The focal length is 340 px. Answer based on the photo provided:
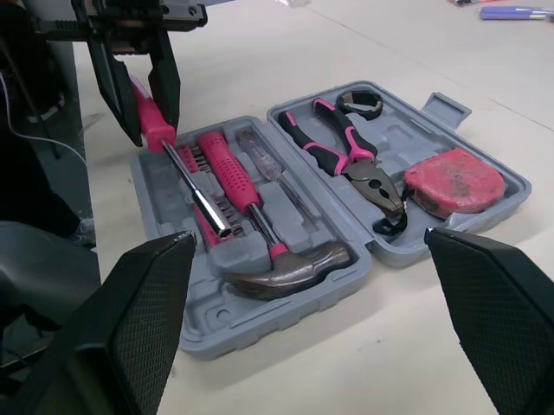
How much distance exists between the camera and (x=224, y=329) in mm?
178

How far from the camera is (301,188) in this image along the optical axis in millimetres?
255

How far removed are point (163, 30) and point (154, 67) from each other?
0.026 m

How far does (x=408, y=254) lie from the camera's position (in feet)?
0.668

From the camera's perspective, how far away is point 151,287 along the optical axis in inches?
2.77

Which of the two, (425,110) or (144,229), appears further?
(425,110)

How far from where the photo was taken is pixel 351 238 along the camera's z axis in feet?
0.704

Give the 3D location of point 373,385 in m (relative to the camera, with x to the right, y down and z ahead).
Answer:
(0.047, 0.087, 0.167)

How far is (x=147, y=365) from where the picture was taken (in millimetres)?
67

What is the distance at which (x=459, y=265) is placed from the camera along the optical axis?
84 mm

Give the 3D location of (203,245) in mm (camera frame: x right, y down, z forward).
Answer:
(-48, 25, 225)

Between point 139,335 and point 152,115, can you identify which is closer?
point 139,335

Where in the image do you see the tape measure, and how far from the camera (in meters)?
(454,182), 0.237 meters

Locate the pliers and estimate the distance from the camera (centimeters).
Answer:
(348, 160), 27.7 centimeters

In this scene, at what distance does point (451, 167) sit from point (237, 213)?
16.0 cm

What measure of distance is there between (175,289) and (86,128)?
0.360 metres

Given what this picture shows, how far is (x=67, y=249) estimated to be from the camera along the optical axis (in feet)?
1.230

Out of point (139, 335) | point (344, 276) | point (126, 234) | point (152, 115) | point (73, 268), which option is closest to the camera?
point (139, 335)

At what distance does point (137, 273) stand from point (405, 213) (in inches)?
7.96

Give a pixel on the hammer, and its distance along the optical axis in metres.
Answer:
(234,182), 0.260 metres

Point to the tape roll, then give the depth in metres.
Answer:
[360,102], 0.349 metres
